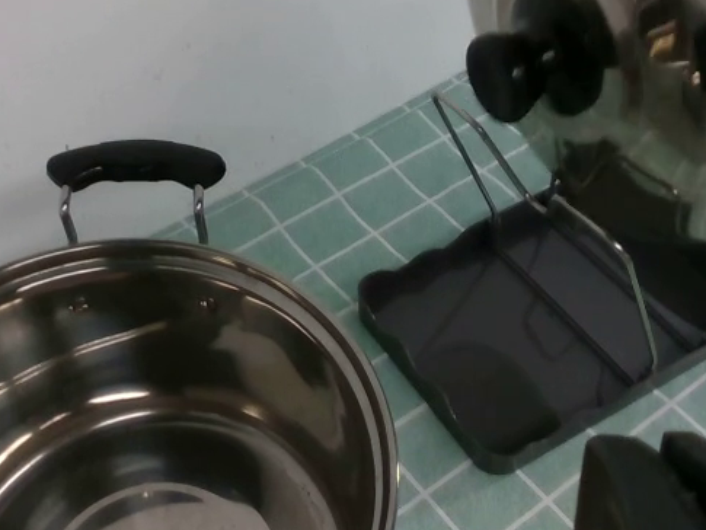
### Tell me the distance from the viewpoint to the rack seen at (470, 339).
53.8 centimeters

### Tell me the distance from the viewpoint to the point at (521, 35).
37.1 centimeters

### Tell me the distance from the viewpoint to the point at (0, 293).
40.8 centimeters

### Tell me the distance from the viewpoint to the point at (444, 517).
46.1 centimeters

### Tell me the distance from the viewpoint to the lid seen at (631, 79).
35.5 centimeters

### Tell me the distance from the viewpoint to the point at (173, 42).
50.1 centimeters

